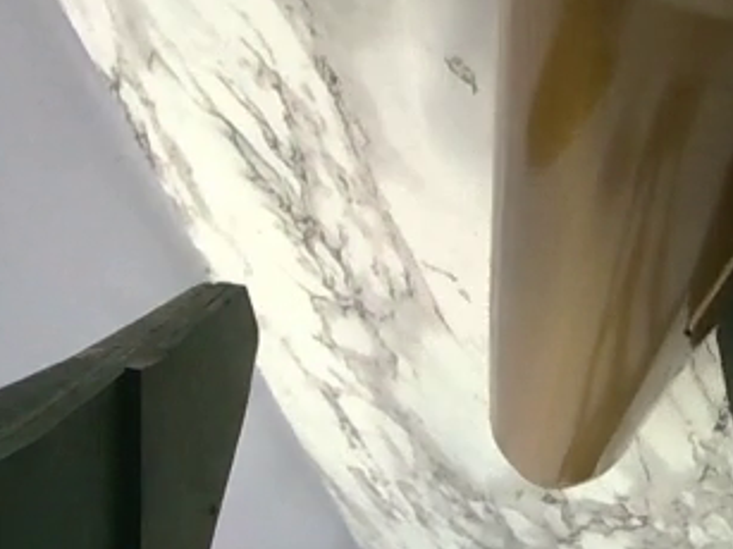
The 3D distance between the spot at pixel 325,29 and the spot at pixel 182,488 comes to 96 millimetres.
Between the spot at pixel 325,29 and the spot at pixel 208,304, the one that comes first in depth is the spot at pixel 208,304.
The spot at pixel 445,51 is at a depth of 157 millimetres.
